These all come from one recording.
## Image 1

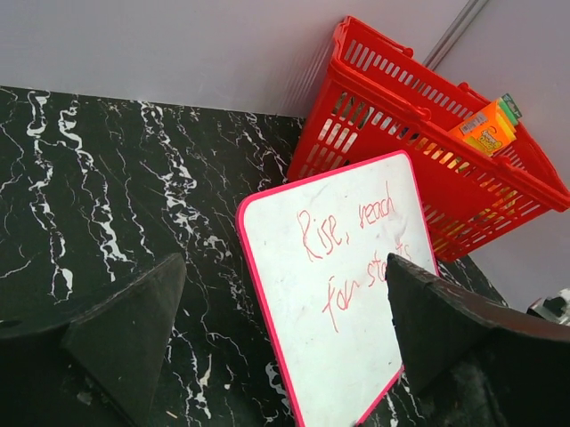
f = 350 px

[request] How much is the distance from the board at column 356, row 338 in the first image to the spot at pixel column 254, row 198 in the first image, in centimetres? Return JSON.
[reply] {"value_cm": 20.7}
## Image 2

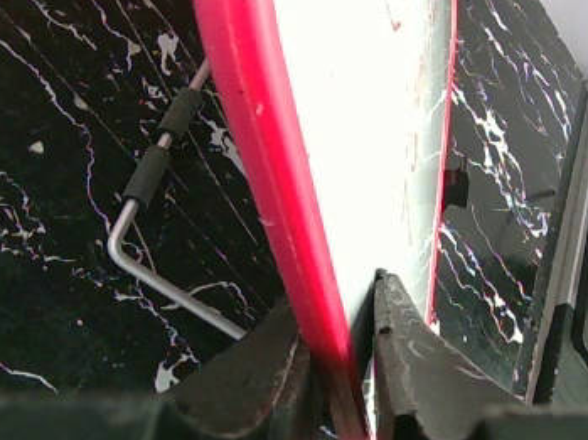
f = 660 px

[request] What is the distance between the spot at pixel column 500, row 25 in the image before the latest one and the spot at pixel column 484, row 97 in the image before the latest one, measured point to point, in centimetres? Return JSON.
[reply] {"value_cm": 16.2}
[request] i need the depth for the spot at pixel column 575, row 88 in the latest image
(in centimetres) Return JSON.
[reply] {"value_cm": 66.3}
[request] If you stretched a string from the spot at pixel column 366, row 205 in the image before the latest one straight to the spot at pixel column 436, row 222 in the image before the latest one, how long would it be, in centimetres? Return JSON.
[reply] {"value_cm": 25.8}
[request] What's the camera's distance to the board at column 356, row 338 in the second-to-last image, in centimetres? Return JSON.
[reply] {"value_cm": 39.6}
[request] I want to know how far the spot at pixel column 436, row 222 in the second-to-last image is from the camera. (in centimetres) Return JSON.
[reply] {"value_cm": 63.1}
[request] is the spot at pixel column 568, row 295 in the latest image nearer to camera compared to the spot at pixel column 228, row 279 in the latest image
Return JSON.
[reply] {"value": false}
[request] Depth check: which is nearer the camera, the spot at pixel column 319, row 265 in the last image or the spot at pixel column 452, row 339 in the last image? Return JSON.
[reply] {"value": "spot at pixel column 319, row 265 in the last image"}
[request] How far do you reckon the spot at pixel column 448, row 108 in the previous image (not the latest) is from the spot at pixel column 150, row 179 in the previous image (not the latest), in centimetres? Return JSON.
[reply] {"value_cm": 63.9}
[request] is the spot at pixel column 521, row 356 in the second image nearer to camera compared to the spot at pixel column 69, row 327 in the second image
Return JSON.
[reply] {"value": false}
